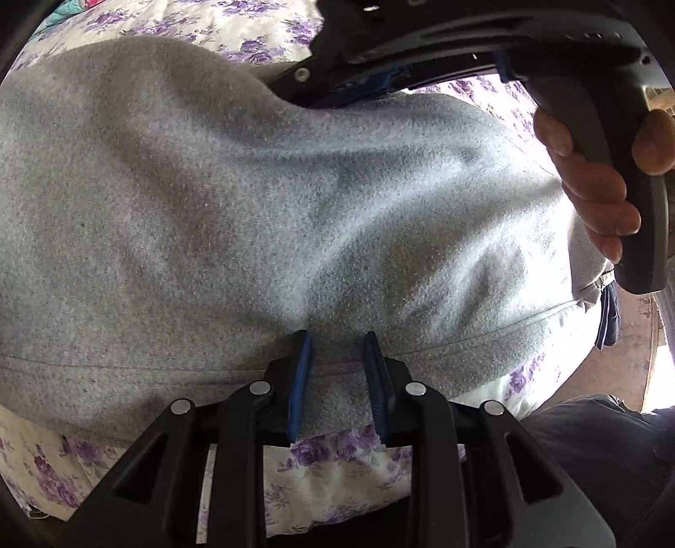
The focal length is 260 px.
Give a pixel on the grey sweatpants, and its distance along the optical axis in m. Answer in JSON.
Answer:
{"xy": [252, 210], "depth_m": 0.101}

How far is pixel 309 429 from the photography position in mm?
103

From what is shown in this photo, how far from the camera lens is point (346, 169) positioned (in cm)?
11.9

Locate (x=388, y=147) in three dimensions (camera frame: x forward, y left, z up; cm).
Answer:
(12.0, -2.7, 6.7)

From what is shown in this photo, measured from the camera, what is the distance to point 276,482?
3.79 inches

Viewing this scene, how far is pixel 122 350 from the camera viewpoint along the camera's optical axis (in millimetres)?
79

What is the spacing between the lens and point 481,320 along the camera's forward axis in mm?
139

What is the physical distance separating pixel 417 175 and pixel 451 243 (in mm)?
41

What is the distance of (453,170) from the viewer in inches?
5.45

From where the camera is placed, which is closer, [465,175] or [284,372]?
[284,372]

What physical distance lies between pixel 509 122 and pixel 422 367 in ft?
1.070

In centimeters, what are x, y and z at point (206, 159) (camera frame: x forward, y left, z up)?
(8.9, 5.3, 4.8)

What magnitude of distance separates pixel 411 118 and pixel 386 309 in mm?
103

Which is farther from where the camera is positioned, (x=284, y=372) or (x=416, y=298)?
(x=416, y=298)

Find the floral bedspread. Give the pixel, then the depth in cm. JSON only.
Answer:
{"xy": [337, 463], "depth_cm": 10.8}

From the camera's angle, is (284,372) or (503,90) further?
(503,90)

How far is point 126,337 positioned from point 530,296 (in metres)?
0.252

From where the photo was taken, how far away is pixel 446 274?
0.426ft

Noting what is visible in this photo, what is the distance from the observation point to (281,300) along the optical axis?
0.107 meters
